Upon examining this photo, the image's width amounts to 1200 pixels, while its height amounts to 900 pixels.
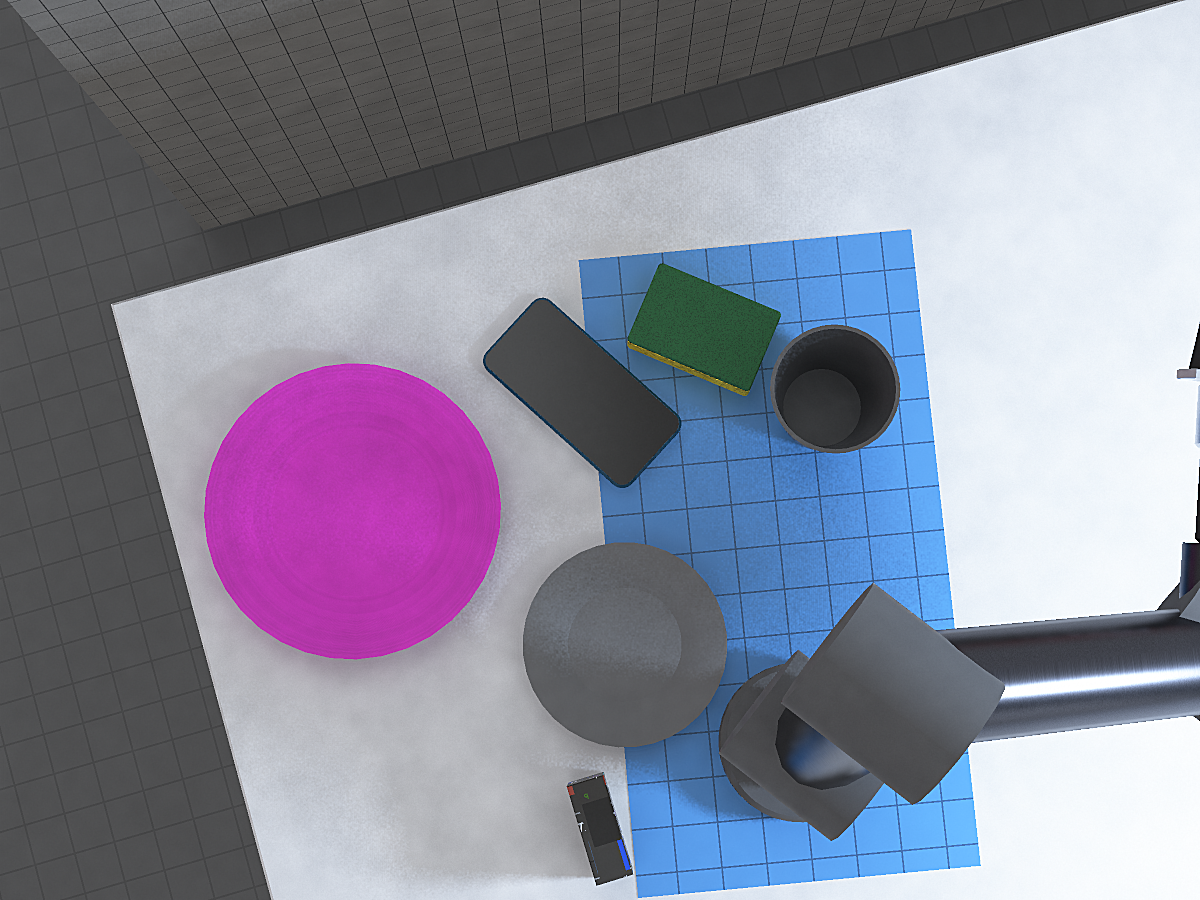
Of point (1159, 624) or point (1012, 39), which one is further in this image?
point (1012, 39)

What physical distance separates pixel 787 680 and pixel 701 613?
195 millimetres

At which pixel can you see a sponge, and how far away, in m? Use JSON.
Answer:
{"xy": [703, 329], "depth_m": 1.701}

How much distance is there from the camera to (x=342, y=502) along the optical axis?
67.69 inches

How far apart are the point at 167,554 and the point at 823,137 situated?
1065 mm

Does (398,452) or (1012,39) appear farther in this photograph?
(1012,39)

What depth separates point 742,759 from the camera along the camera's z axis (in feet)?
5.003

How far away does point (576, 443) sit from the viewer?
171.9 cm

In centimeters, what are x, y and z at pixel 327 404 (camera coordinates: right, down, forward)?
(-20.1, -3.4, 171.9)

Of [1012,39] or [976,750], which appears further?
[1012,39]

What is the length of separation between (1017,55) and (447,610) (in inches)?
23.52

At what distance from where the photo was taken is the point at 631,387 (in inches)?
67.83

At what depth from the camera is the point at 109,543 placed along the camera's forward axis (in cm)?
253.3

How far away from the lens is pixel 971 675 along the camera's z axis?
1.304m

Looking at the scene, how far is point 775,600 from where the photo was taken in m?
1.713

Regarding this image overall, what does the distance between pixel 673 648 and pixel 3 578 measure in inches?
42.56

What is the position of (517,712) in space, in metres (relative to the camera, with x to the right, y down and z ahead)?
(-0.060, 0.192, 1.706)

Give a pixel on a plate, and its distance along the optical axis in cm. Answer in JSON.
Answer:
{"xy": [352, 511], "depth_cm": 171.9}

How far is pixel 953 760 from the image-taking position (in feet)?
4.214
